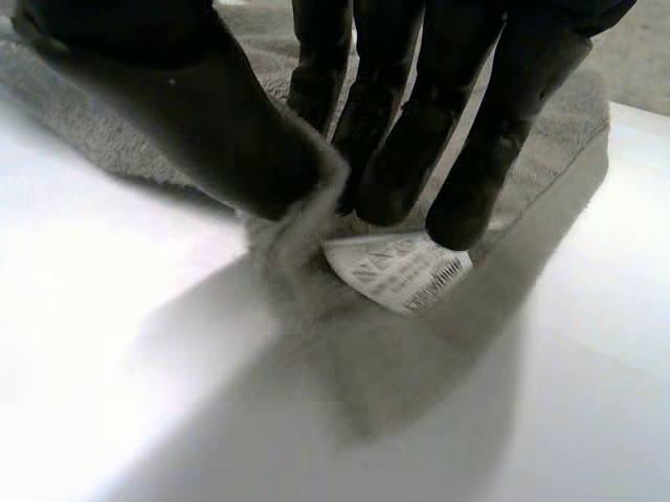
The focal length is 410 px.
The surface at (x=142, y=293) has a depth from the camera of 184 mm.
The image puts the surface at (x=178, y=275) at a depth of 192 mm.
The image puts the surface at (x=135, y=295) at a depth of 182 mm.
